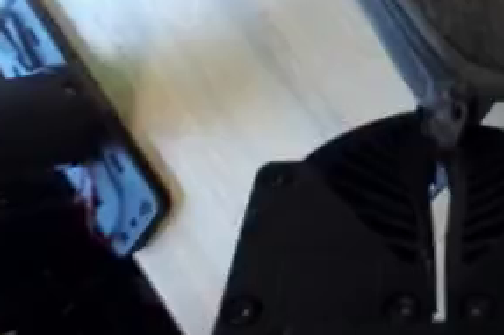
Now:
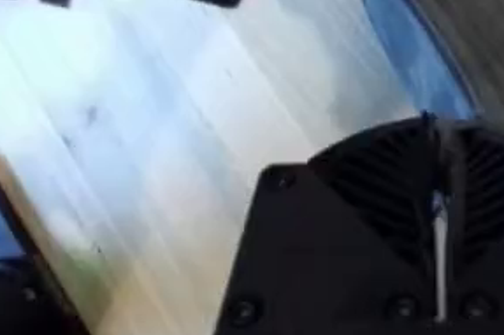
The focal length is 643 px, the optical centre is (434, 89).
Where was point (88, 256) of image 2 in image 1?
[112, 54]
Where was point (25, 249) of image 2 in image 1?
[65, 55]
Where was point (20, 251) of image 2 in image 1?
[61, 57]
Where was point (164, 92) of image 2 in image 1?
out of view
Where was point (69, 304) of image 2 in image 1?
[106, 102]
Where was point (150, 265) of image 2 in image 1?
[158, 54]
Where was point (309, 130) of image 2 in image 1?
out of view
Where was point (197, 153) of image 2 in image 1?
out of view
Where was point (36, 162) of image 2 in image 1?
out of view
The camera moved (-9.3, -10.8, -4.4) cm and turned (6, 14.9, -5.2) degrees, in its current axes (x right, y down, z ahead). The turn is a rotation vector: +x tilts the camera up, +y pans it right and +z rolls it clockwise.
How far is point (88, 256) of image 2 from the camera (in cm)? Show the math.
In image 1: (112, 54)
Lens distortion: small
Without the rotation = (112, 54) rotated by (-6, -14.9, 5.2) degrees = (-131, 78)
Parallax in x = -131 - 88 = -219 px
Pixels from centre = -131 - 434 = -565 px
Depth = (focal length · move right - pixels from centre · move ahead) / parallax = (643 · (-9.3) - (-565) · (-4.4)) / (-219) = (-5979.9 - 2486) / (-219) = -8465.9 / (-219) = 38.7 cm
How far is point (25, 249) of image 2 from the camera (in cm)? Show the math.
In image 1: (65, 55)
Lens distortion: small
Without the rotation = (65, 55) rotated by (-6, -14.9, 5.2) degrees = (-199, 73)
Parallax in x = -199 - 25 = -224 px
Pixels from centre = -199 - 434 = -633 px
Depth = (focal length · move right - pixels from centre · move ahead) / parallax = (643 · (-9.3) - (-633) · (-4.4)) / (-224) = (-5979.9 - 2785.2) / (-224) = -8765.1 / (-224) = 39.1 cm
